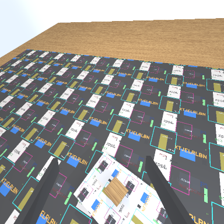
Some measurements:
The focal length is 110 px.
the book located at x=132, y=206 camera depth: 0.29 m
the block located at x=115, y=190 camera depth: 0.28 m
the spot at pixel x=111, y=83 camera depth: 0.63 m
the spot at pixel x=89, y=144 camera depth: 0.43 m
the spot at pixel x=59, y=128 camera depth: 0.48 m
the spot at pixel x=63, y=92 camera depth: 0.62 m
